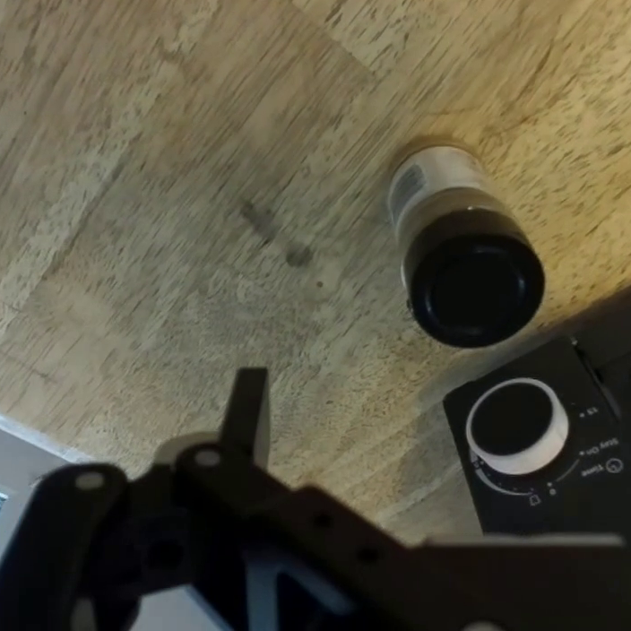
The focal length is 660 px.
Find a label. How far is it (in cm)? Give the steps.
Position in the image: (441, 168)
Endpoints: (388, 196), (479, 164)
Size in pixels = √((479 − 388)² + (196 − 164)²) = 96 px
Actual size ≈ 4.1 cm
Depth = focal length × actual size / size in pixels = 660 × 4.1 / 96 = 28.2 cm
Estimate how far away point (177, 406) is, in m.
0.37
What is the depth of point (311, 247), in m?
0.32
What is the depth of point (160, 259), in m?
0.32
